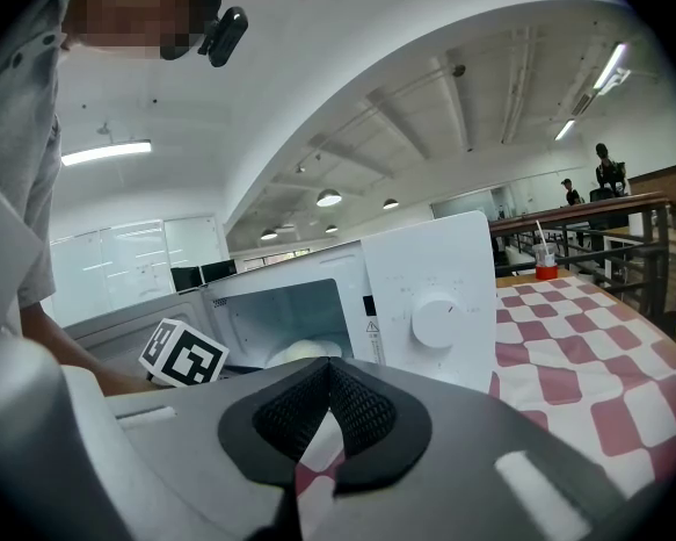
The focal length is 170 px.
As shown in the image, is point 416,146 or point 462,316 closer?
point 462,316

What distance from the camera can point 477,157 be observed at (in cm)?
329.0

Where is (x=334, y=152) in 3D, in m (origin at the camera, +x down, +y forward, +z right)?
(-2.415, 3.200, -0.055)

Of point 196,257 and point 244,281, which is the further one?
point 196,257

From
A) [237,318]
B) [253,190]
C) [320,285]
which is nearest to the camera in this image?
[237,318]

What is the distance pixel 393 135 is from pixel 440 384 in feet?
14.334

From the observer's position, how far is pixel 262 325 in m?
0.434

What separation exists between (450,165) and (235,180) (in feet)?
16.123

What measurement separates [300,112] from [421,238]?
1.755 metres

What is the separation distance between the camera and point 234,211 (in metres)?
2.488

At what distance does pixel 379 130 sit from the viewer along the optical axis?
2923mm

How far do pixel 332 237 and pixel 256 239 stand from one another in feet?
7.233

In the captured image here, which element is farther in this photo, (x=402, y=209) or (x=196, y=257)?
(x=402, y=209)

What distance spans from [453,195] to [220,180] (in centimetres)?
535.8

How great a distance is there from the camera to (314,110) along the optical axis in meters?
1.103

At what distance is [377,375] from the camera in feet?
0.272

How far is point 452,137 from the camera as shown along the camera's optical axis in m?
3.203

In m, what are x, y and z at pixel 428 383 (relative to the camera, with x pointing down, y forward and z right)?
(0.054, 0.071, 0.044)

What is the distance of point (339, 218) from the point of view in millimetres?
5298

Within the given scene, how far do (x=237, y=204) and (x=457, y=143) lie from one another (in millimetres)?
5205

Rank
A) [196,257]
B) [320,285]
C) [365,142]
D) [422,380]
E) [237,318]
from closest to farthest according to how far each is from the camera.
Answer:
1. [422,380]
2. [237,318]
3. [320,285]
4. [196,257]
5. [365,142]

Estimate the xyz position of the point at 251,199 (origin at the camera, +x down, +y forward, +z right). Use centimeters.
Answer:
(-103.5, 227.1, -125.4)

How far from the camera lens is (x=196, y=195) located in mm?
2419
